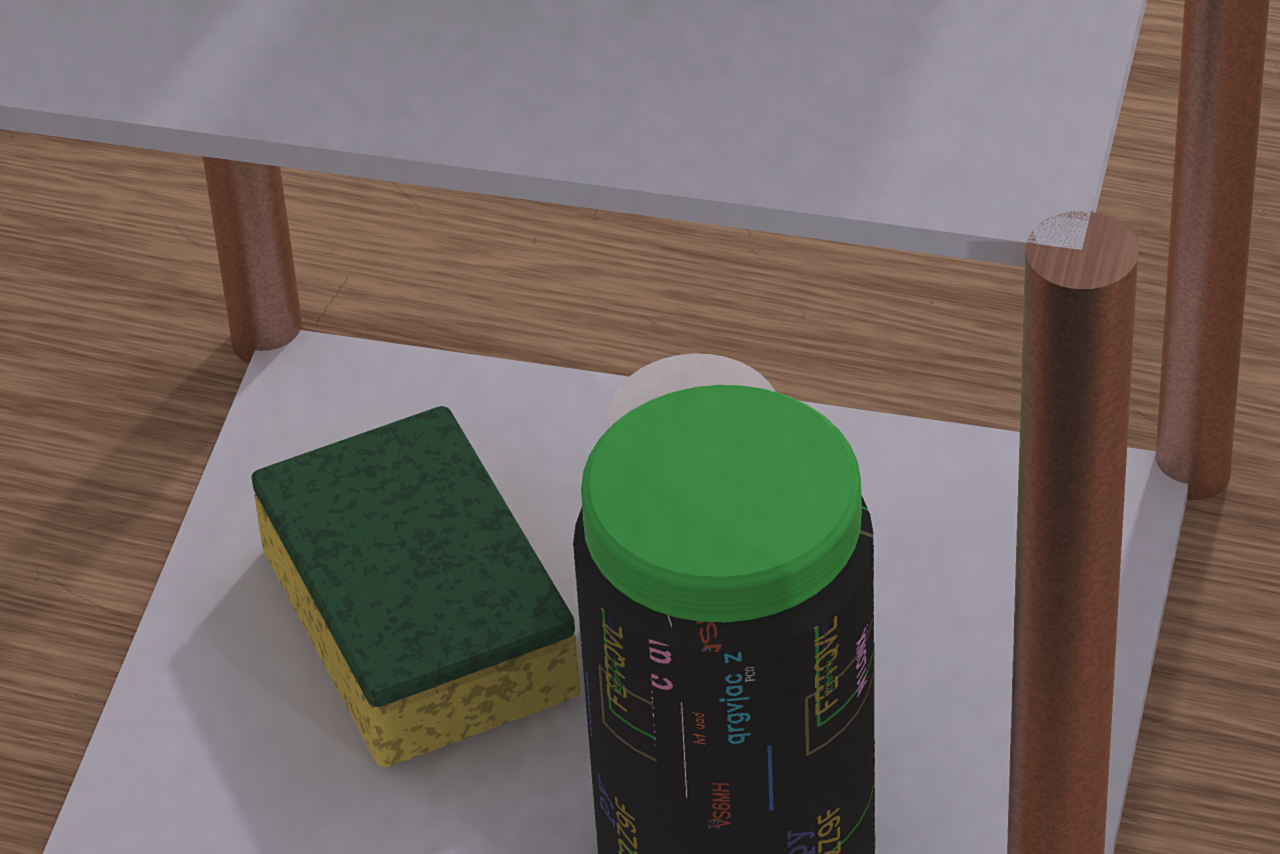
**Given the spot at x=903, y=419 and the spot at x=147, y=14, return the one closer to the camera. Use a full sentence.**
Of the spot at x=903, y=419 and the spot at x=147, y=14, nearest the camera position is the spot at x=147, y=14.

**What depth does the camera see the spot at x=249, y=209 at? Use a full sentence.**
The depth of the spot at x=249, y=209 is 116.6 cm.

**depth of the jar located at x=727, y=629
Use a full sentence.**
From where the picture was taken, the jar located at x=727, y=629 is about 96.0 cm away.

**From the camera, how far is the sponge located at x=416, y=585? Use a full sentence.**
Relative to the camera, the sponge located at x=416, y=585 sits at a depth of 110.0 cm.

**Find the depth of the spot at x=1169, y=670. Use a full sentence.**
Looking through the camera, the spot at x=1169, y=670 is about 111.8 cm away.

